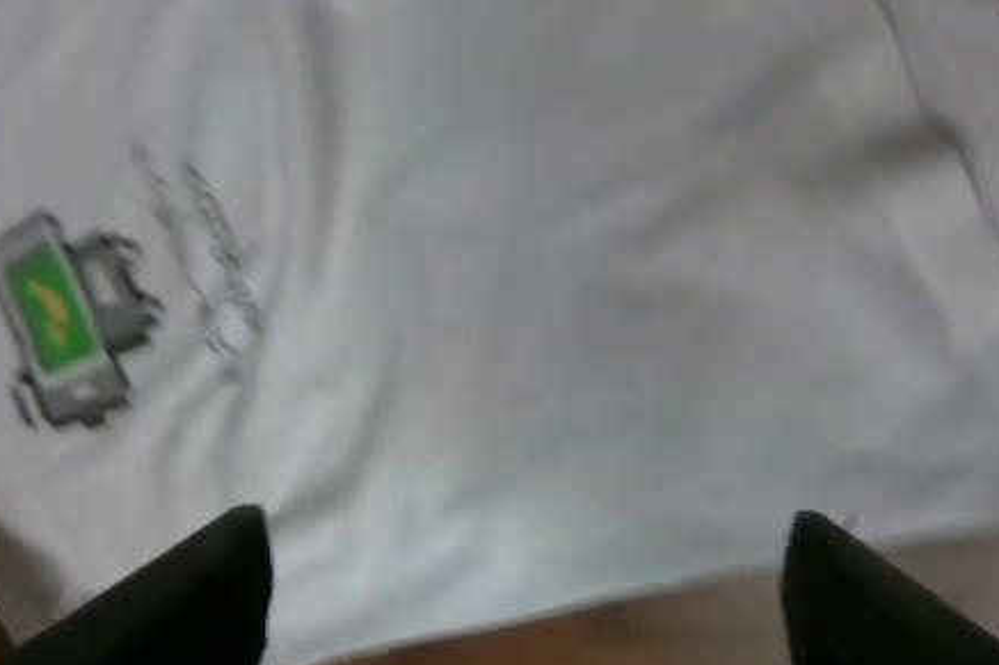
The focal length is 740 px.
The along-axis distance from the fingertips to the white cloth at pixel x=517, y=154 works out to 0.171 m.
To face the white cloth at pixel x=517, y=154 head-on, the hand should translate 0.005 m left and 0.012 m up.
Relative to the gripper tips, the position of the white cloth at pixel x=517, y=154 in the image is higher.
